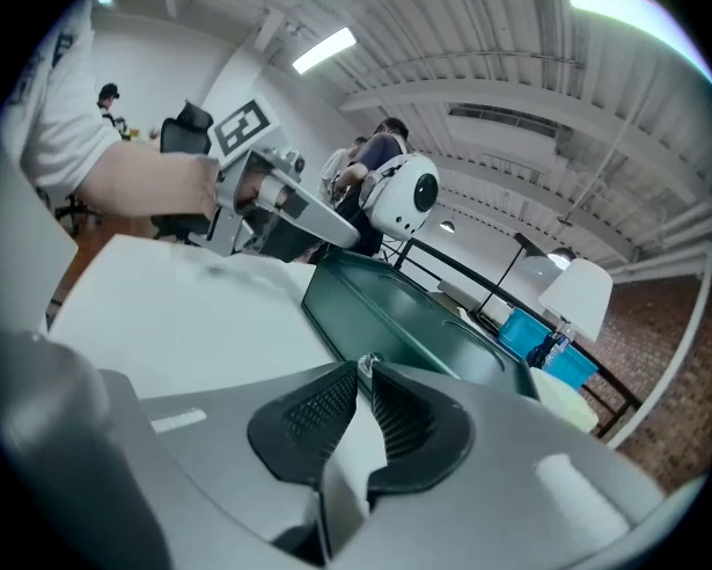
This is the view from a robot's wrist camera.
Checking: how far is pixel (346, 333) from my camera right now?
Approximately 15.6 cm
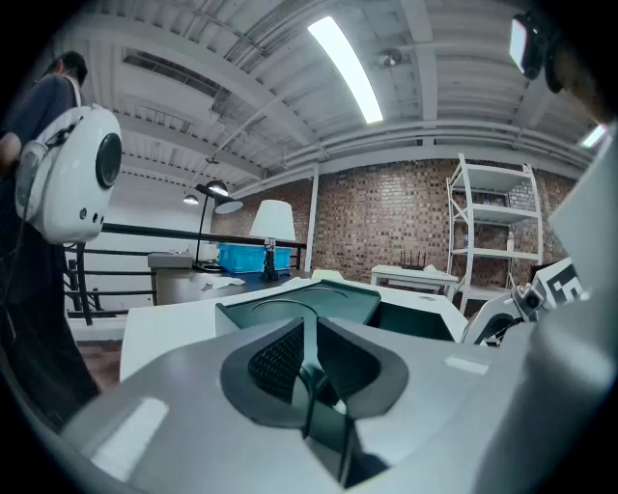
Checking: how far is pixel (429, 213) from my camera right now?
Approximately 165.3 cm
